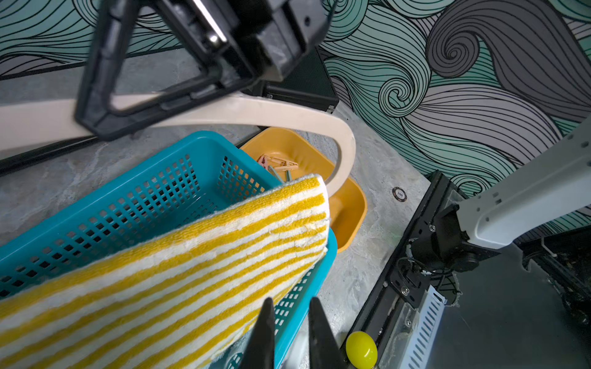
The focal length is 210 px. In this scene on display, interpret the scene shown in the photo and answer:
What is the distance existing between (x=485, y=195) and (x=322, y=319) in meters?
0.336

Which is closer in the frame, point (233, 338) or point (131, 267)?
point (131, 267)

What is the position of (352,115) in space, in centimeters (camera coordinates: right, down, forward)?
(18.8, -21.0, 63.6)

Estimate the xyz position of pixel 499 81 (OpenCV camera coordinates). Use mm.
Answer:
(467, -226, 463)

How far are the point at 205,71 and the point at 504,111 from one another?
672 millimetres

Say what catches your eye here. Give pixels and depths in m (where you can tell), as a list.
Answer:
- striped towel [191, 271]: 0.157 m
- beige hanger [288, 111]
- basket [178, 153]: 0.288 m

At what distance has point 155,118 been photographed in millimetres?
101

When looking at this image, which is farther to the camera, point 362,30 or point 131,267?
point 362,30

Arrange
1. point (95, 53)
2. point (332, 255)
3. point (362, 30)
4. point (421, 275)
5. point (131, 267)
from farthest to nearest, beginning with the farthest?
point (362, 30) > point (421, 275) > point (332, 255) > point (131, 267) > point (95, 53)

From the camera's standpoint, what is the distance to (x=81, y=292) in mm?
124

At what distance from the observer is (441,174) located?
2.059 ft

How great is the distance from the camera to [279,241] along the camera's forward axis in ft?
0.635

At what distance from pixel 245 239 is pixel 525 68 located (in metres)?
0.648

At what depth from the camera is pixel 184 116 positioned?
0.111 metres

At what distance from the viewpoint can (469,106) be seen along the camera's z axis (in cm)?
51.8

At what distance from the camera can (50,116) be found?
0.288ft

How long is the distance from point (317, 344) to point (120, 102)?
123 millimetres

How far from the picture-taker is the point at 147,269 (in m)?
0.141
